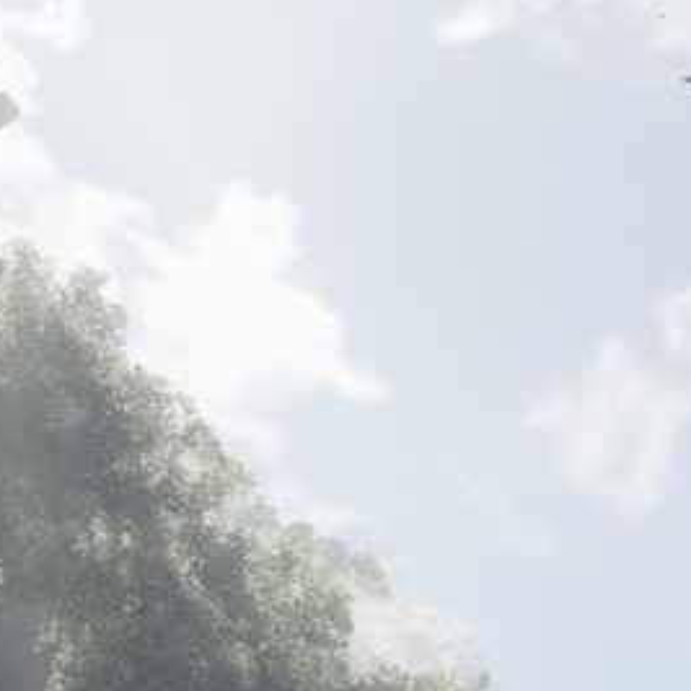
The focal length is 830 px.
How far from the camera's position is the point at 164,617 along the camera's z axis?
1708 cm

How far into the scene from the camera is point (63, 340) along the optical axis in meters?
15.6

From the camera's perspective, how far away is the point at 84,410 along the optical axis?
1446 centimetres

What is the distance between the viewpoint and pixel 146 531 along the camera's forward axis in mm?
18538
